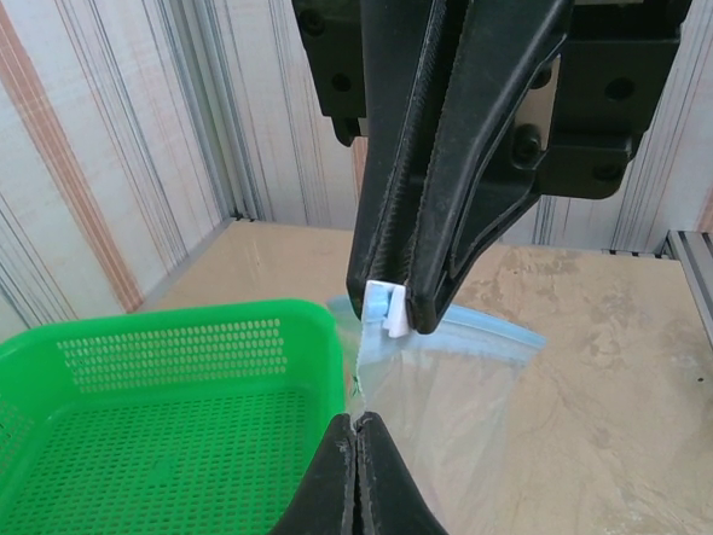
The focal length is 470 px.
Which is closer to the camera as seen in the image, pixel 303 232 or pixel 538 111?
pixel 538 111

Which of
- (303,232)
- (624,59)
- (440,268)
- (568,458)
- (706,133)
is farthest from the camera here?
(303,232)

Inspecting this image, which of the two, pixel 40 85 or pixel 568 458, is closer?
pixel 568 458

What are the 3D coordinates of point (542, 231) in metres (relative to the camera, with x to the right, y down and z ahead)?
(0.299, -0.058, 0.765)

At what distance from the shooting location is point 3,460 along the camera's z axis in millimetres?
455

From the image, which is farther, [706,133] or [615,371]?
[706,133]

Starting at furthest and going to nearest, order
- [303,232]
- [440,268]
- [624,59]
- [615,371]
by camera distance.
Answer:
[303,232] > [615,371] > [624,59] > [440,268]

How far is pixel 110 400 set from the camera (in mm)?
529

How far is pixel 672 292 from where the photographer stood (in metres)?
0.598

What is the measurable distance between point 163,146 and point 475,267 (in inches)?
20.08

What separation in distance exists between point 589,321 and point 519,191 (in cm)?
50.0

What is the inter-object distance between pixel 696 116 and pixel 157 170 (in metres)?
0.754

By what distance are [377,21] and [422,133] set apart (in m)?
0.031

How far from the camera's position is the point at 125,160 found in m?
0.658

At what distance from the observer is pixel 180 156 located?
2.518ft

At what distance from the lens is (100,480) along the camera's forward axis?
0.449m

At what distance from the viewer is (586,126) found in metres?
0.139

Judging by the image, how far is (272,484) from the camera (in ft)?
1.414

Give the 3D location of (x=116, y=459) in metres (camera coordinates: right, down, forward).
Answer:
(-0.243, 0.195, 0.467)

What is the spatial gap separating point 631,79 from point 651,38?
0.010m

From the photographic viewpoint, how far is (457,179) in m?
0.094

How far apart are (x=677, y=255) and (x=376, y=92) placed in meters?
0.710

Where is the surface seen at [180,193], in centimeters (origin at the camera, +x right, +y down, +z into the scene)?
(-29.2, -12.2, 77.6)
